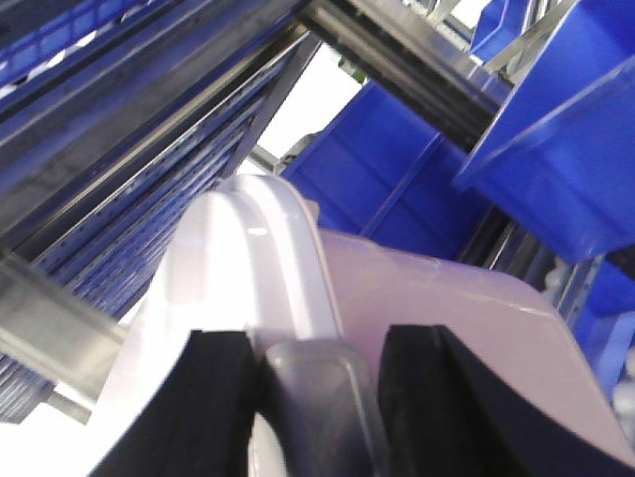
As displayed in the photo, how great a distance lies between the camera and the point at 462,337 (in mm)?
161

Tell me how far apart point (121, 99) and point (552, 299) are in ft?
1.638

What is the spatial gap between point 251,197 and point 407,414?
0.073m

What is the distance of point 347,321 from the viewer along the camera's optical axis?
0.423ft

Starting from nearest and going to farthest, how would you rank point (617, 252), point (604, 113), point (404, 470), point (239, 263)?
point (404, 470) < point (239, 263) < point (604, 113) < point (617, 252)

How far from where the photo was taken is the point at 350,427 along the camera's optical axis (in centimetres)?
9.9

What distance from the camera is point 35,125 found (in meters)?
0.395

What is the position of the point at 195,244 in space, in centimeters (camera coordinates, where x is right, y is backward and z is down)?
(-3.7, -16.1, 0.2)

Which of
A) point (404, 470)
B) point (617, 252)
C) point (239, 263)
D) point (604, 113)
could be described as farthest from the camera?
point (617, 252)

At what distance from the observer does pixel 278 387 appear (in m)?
0.102

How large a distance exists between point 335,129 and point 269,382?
82.5cm

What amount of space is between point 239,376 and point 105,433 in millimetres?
129

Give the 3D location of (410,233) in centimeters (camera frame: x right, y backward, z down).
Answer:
(15.6, -88.8, -0.9)

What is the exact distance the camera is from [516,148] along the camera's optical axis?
19.22 inches

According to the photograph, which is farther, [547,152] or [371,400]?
[547,152]

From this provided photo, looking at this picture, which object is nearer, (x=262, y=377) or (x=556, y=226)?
(x=262, y=377)

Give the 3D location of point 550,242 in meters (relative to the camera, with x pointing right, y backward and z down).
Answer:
(0.243, -0.561, 0.004)

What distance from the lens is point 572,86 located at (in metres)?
0.756

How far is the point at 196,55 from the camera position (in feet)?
1.758

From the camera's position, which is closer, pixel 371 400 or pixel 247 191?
pixel 371 400

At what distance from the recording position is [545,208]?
519 mm

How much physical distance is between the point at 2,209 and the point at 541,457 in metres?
0.390
